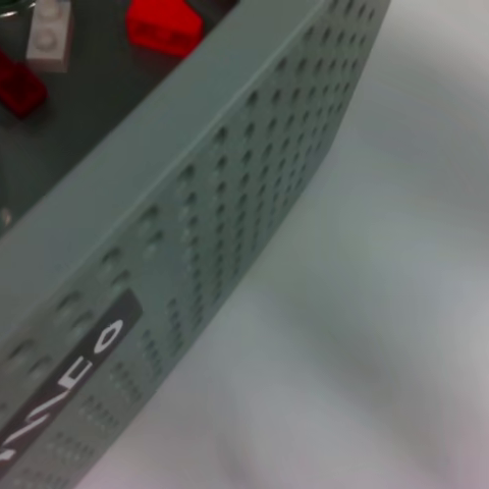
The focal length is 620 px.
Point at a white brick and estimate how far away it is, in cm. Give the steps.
Position in the image: (50, 30)
Edge pixels: (30, 33), (70, 38)
Size in the image = sqrt((70 - 30)**2 + (38 - 33)**2) = 40 px
Physical size ~ 1.8 cm
Depth = focal length * physical size / size in the image = 620 * 1.8 / 40 = 27.9 cm
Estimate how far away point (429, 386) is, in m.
0.229
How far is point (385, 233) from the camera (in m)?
0.251
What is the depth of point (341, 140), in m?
0.267
